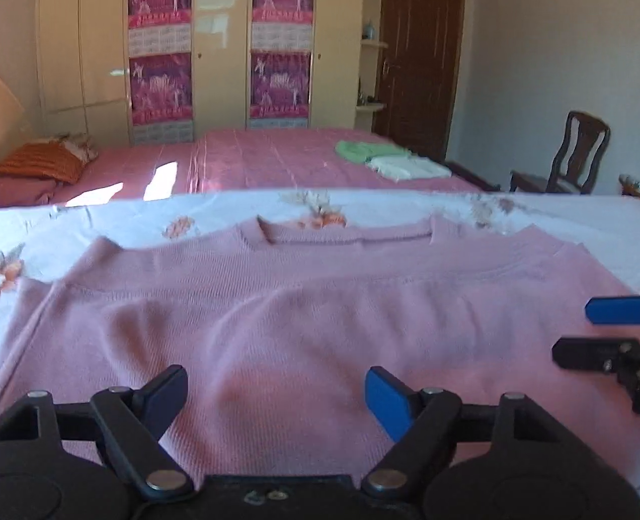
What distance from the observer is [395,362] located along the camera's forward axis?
0.636ft

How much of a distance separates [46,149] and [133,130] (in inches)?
33.87

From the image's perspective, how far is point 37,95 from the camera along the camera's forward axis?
5.374 feet

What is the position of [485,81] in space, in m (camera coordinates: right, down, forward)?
(1.480, -1.562, 2.776)

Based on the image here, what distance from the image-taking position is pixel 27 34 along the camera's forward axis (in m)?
1.356

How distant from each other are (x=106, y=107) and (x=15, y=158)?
2.988ft

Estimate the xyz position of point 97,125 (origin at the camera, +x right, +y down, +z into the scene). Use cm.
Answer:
(-137.0, -87.7, 194.3)

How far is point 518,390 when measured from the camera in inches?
7.27

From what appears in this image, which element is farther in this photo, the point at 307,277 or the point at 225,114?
the point at 225,114

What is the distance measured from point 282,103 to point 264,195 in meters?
2.140

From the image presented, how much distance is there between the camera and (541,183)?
2.178 meters

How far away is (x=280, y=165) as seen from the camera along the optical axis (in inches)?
50.94

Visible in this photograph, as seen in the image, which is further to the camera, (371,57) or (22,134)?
(371,57)

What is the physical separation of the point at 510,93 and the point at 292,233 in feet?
9.996

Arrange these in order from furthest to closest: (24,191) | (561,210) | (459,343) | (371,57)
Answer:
1. (371,57)
2. (24,191)
3. (561,210)
4. (459,343)

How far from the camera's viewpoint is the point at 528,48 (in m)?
2.208

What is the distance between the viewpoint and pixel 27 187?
109.0cm
